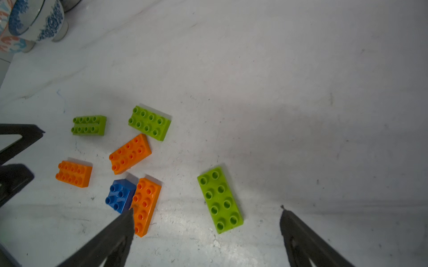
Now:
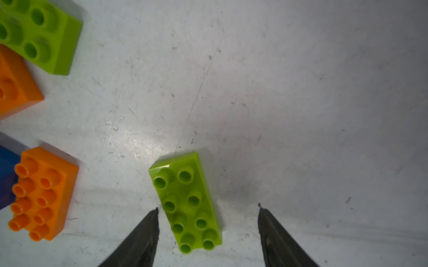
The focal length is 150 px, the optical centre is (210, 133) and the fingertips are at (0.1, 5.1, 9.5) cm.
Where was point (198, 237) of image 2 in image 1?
[227, 218]
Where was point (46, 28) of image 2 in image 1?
[160, 124]
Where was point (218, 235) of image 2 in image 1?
[239, 216]
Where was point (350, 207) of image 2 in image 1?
[321, 186]
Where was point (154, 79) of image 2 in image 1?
[198, 135]
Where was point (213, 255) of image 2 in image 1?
[243, 244]
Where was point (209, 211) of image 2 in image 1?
[230, 198]
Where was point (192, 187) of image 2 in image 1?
[219, 181]
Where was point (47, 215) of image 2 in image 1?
[144, 215]
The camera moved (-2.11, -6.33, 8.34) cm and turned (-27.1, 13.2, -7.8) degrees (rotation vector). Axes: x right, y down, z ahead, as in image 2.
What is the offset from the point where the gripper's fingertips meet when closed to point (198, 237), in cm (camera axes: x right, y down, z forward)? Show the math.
Match in image 1: (227, 218)
Lens distortion: small
With the camera's turn undone = (227, 218) rotated by (27.1, -13.2, 7.8) degrees = (186, 139)
Disparity in y = 139 - 237 = -98 px
Pixels from centre = 139 - 133 = 6 px
Depth = (focal length * move down - pixels from centre * move ahead) / disparity = (150 * (-6.33) - 6 * 8.34) / (-98) = (-949.5 - 50.04) / (-98) = -999.54 / (-98) = 10.2 cm
Right of the camera: about -0.8 cm
Down from the camera: about 6.6 cm
Offset = (right, down, depth) - fingertips = (-0.8, 6.6, 10.2) - (0.1, 5.1, 9.5) = (-0.9, 1.5, 0.7) cm
Between the fingers? maybe
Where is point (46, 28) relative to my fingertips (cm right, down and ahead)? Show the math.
Match in image 1: (160, 124)
Lens distortion: small
With the camera's turn undone = (160, 124) rotated by (27.1, -13.2, 7.8) degrees = (111, 25)
Disparity in x = 111 - 46 = 65 px
Pixels from centre = 111 - 210 = -99 px
Depth = (focal length * move right - pixels from centre * move ahead) / disparity = (150 * (-2.11) - (-99) * 8.34) / 65 = (-316.5 - (-825.66)) / 65 = 509.16 / 65 = 7.8 cm
Right of the camera: about -8.5 cm
Down from the camera: about -5.2 cm
Offset = (right, down, depth) - fingertips = (-8.5, -5.2, 7.8) - (0.1, 5.1, 9.5) = (-8.6, -10.3, -1.7) cm
Between the fingers? no
